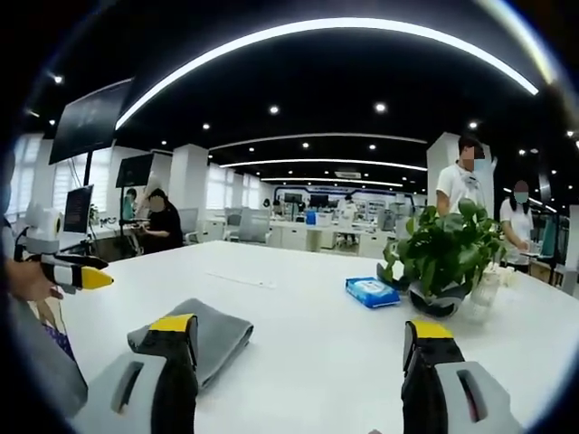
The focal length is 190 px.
### Report the depth value at the blue wipes pack at (x=371, y=291). Answer in inches.
19.6

### Depth of the potted green plant at (x=448, y=258) from the viewer in inches?
13.1

### From the camera's viewpoint, is the folded towel at (x=215, y=333) closer in than the surface at (x=438, y=241)?
yes

### Could you estimate how far the surface at (x=361, y=295) is from the camera in inches?
19.9

### What's the camera's distance to the surface at (x=323, y=155) in inches?
190.3

### how far past the surface at (x=191, y=228) is the surface at (x=236, y=184), depth-wise
Answer in inches.
129.6

### How far is the surface at (x=179, y=203) from me, looking through this camera in inches?
139.2

